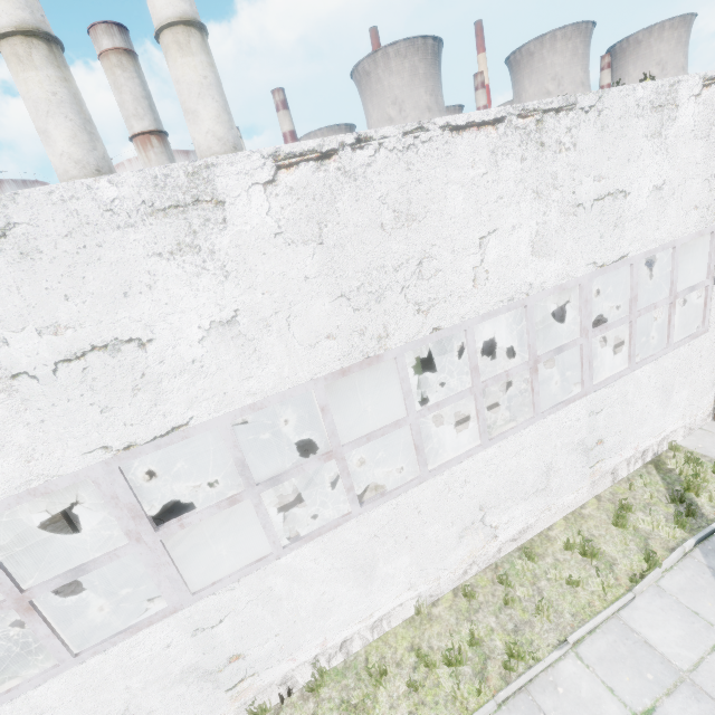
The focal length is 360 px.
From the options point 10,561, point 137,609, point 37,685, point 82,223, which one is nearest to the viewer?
point 82,223

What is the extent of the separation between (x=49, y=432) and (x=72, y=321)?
1248mm

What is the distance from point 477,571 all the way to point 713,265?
844 centimetres

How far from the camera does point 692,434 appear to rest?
9.25m

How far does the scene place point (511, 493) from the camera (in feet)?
23.1

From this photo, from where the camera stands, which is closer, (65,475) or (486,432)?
(65,475)

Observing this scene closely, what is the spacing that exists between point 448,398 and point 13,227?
5707 millimetres

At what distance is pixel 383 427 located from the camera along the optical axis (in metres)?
5.58

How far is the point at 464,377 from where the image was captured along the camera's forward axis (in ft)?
49.1

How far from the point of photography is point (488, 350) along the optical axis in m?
14.7

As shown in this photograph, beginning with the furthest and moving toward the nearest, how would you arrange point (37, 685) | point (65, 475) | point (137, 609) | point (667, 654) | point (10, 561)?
point (10, 561) → point (137, 609) → point (667, 654) → point (37, 685) → point (65, 475)

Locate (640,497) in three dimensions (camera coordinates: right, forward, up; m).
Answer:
(6.27, 7.91, -3.10)

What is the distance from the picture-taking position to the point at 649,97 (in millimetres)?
6020

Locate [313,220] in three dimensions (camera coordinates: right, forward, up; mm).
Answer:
(-541, 4379, 1676)

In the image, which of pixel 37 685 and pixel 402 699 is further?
pixel 402 699

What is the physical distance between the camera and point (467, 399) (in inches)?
523

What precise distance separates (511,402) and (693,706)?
8227 mm

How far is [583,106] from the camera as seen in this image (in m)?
5.54

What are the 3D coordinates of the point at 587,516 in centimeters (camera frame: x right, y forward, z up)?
(501, 780, -347)

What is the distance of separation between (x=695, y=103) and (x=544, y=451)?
694 cm

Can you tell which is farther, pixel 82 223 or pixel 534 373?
pixel 534 373

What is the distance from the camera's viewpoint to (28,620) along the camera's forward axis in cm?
423

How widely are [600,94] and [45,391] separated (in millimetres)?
8581
